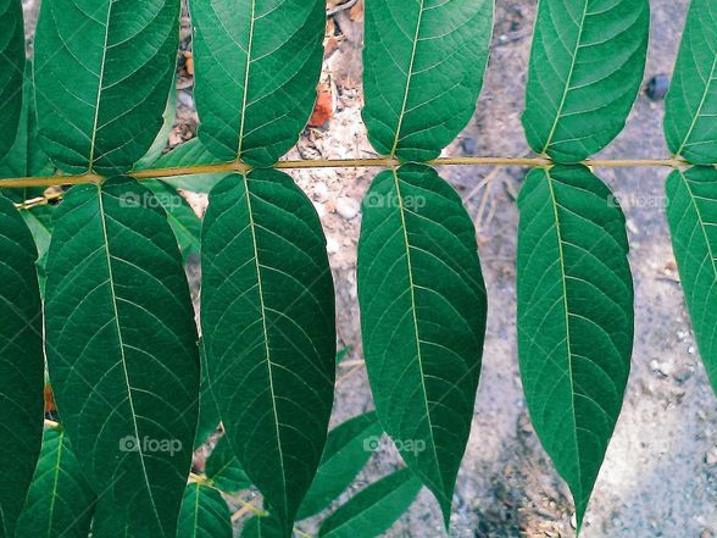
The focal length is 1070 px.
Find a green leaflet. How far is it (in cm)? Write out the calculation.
Location: (422, 320)
Opposite edges: (410, 164), (444, 520)
Apparent span = sqrt((444 - 410)**2 + (520 - 164)**2) = 358 px
Real span ~ 10.2 cm
Distance from the camera = focal length * real span / apparent span = 1070 * 10.2 / 358 = 30.5 cm
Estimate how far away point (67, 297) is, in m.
0.290
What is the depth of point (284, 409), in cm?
29.1
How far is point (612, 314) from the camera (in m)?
0.308
